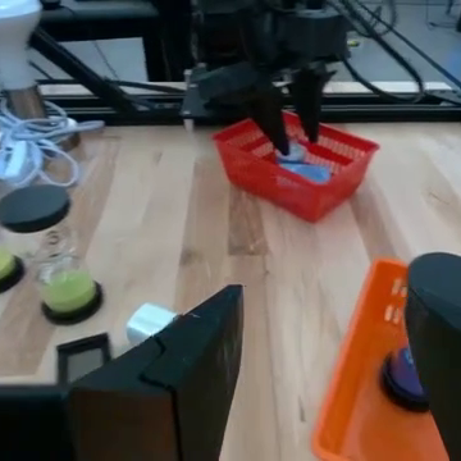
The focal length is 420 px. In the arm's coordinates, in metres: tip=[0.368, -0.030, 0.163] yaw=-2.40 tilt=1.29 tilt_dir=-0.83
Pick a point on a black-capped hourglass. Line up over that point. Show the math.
Black-capped hourglass: pixel (448, 284)
Spot straight below the gripper: below the picture
Offset right in the picture ≈ 0.078 m
Offset up in the picture ≈ 0.087 m
Picture right, in the arm's axes = (cos(yaw), sin(yaw)) = (cos(-2.40), sin(-2.40)) = (-0.737, -0.675)
Picture up, in the arm's axes = (-sin(yaw), cos(yaw)) = (0.675, -0.737)
Move = offset right × picture right + offset up × picture up = 0.078 × (-0.737, -0.675) + 0.087 × (0.675, -0.737) = (0.001, -0.117) m
New position = tip + move = (0.368, -0.030) + (0.001, -0.117) = (0.369, -0.147) m
Length of the move = √(0.001² + (-0.117)²) = 0.117 m
Lined up before moving (within 0.02 m)? 0.117 ≥ 0.02, so no
